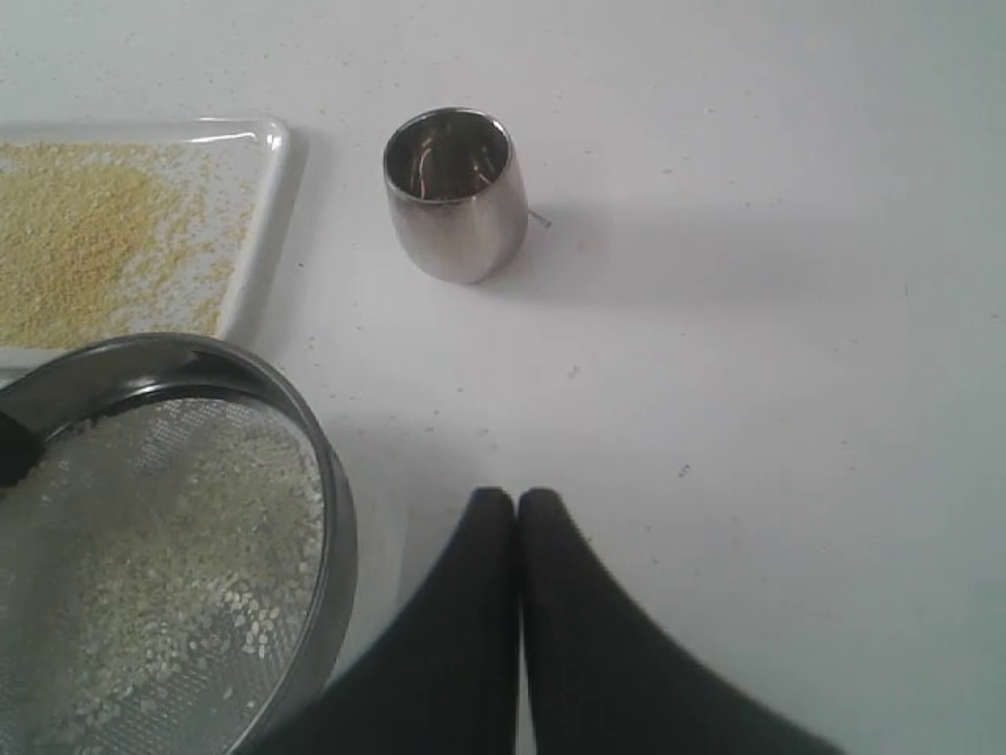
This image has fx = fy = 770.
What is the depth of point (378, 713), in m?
0.061
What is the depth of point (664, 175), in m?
0.484
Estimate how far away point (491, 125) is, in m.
0.412
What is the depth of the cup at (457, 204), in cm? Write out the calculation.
Actual size ≈ 9.6 cm
Opposite edges: (435, 110), (477, 283)
Size in pixels = √((477 - 435)² + (283 - 110)²) = 178 px
Distance = focal length × actual size / size in pixels = 770 × 9.6 / 178 = 41.5 cm
